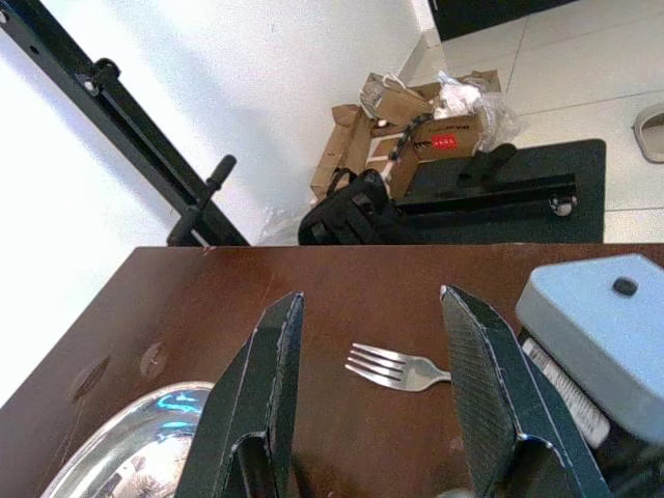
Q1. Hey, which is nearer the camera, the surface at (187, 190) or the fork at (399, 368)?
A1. the fork at (399, 368)

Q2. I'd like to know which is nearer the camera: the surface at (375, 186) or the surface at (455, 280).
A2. the surface at (455, 280)

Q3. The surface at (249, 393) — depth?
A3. 2.9 in

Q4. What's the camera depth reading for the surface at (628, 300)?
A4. 4.6 in

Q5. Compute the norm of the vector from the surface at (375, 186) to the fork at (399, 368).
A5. 30.1 in

